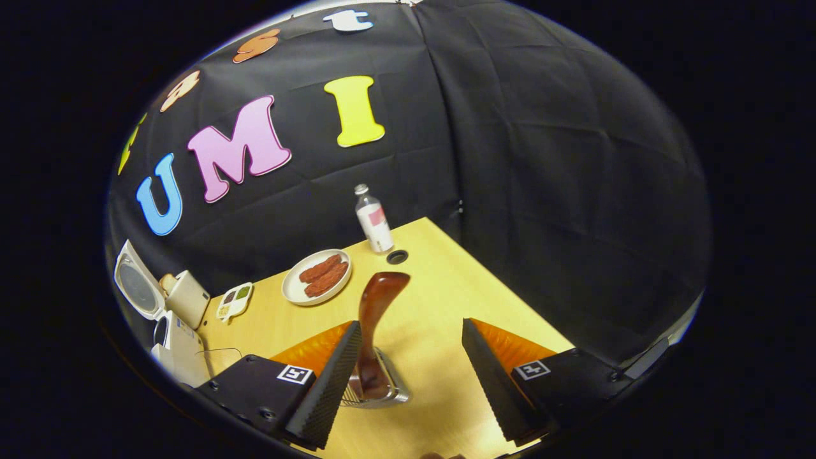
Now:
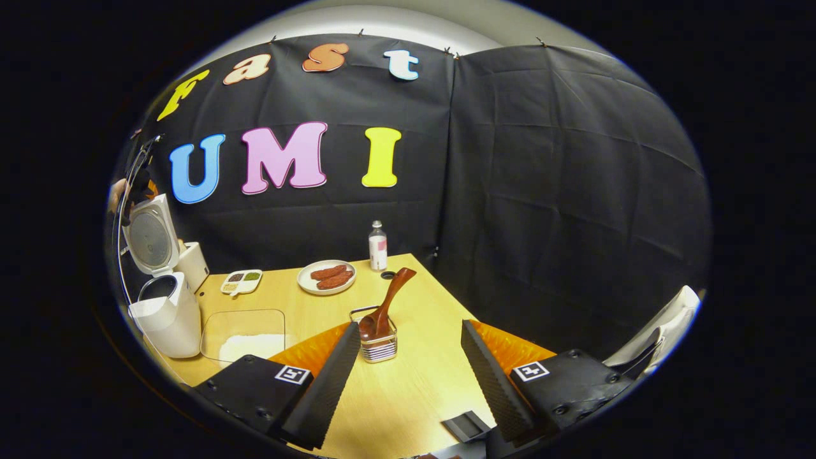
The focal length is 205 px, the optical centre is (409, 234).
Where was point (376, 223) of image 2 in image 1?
[360, 188]
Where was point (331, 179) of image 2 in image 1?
[297, 152]
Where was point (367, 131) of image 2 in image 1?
[326, 86]
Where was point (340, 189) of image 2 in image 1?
[313, 159]
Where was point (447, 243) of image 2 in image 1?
[471, 193]
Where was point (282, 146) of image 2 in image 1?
[229, 137]
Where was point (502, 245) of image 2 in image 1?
[545, 189]
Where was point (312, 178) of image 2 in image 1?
[274, 158]
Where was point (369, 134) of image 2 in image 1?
[330, 88]
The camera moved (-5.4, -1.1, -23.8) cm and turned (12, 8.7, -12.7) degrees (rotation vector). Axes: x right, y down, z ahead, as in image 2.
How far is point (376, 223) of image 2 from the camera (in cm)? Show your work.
Same point in image 1: (360, 188)
Lens distortion: small
With the camera's turn undone = (360, 188) rotated by (-12, -8.7, 12.7) degrees = (335, 217)
Shift in x = 335 - 376 = -41 px
Pixels from centre = 335 - 409 = -74 px
Depth = (focal length * move right - pixels from centre * move ahead) / shift = (205 * (-5.4) - (-74) * (-23.8)) / (-41) = (-1107 - 1761.2) / (-41) = -2868.2 / (-41) = 70.0 cm
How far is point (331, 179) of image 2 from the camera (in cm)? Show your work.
Same point in image 1: (297, 152)
Lens distortion: too large to triangulate
Depth: about 79.5 cm
